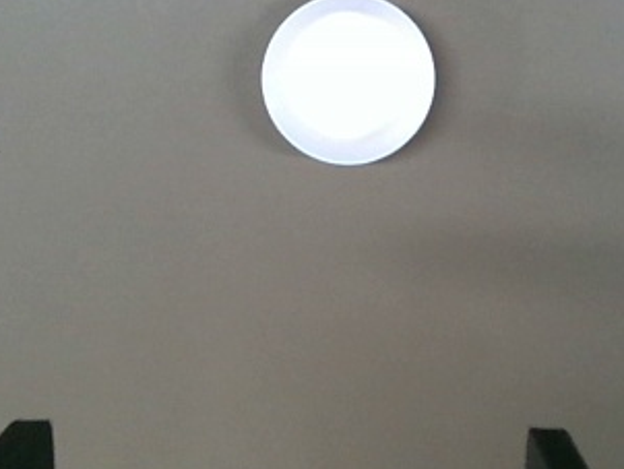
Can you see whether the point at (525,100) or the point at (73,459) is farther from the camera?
The point at (73,459)
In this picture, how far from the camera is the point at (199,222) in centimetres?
About 62.4 cm
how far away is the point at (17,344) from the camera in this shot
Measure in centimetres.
About 65.7 cm
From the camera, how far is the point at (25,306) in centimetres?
About 64.8 cm
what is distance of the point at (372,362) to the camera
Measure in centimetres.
About 64.7 cm
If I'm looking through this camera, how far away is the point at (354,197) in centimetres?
About 61.3 cm
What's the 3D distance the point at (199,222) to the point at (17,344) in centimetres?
About 18.1 cm
